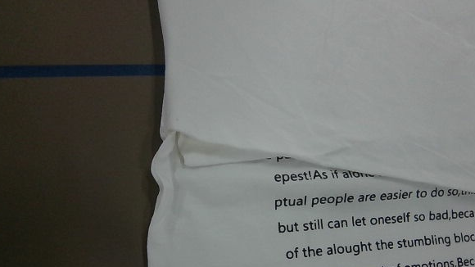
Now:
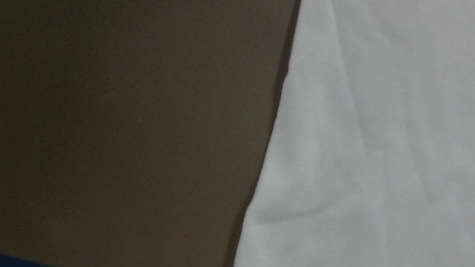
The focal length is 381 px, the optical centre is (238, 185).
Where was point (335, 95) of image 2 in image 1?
out of view
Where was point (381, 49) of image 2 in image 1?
out of view
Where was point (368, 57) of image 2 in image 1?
out of view
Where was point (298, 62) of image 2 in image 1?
out of view
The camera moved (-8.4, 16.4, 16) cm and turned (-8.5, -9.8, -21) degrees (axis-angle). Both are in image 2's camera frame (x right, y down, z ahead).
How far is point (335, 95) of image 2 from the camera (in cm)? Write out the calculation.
Match in image 1: out of view, so can't triangulate
Estimated depth ≈ 15.4 cm
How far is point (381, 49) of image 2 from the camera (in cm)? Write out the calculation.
Match in image 1: out of view, so can't triangulate
Estimated depth ≈ 15.5 cm
